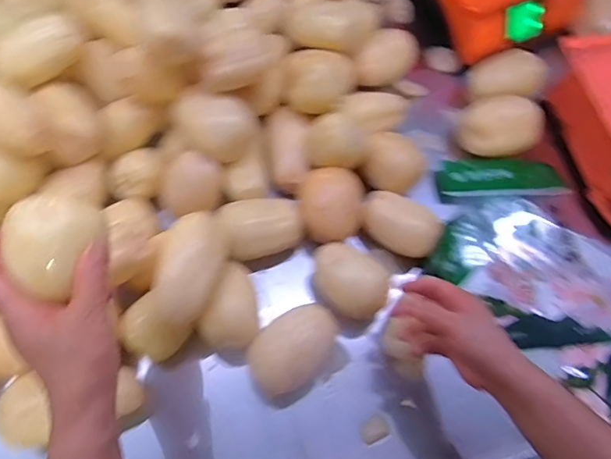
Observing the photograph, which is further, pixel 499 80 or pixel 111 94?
pixel 499 80

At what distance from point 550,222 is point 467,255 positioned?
142 millimetres

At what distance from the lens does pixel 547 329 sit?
0.625 m

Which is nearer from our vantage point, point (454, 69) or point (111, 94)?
point (111, 94)

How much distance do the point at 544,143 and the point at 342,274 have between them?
0.442m

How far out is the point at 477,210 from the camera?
2.289 ft

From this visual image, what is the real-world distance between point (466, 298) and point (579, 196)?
1.201 feet

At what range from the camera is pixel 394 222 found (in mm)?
641

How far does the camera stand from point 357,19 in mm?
739

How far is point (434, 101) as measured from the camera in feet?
2.732

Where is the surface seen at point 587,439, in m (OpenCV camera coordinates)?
(0.246, 0.184, 0.413)

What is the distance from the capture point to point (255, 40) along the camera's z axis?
0.600m

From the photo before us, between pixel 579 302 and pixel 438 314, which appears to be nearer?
pixel 438 314

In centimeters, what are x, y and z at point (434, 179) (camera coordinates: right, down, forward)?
(20.0, -7.7, 72.6)

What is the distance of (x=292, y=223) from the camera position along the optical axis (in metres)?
0.619

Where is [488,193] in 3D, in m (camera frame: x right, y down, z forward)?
(0.277, -0.054, 0.710)

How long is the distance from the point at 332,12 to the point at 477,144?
316 mm

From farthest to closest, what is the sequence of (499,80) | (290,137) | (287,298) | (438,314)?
(287,298) > (499,80) > (290,137) > (438,314)

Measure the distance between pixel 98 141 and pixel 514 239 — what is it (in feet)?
1.987

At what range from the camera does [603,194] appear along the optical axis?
2.327 ft

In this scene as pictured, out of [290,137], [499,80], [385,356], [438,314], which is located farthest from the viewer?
[499,80]

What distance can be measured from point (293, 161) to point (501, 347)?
0.369m

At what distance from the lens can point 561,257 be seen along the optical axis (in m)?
0.676
